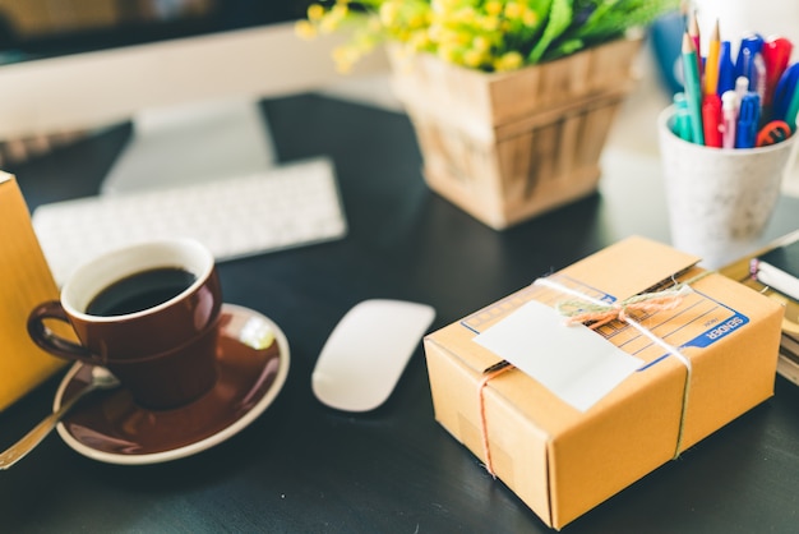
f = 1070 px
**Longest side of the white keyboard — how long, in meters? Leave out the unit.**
0.261

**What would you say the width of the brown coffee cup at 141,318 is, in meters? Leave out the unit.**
0.114

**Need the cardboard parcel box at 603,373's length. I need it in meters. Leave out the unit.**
0.199

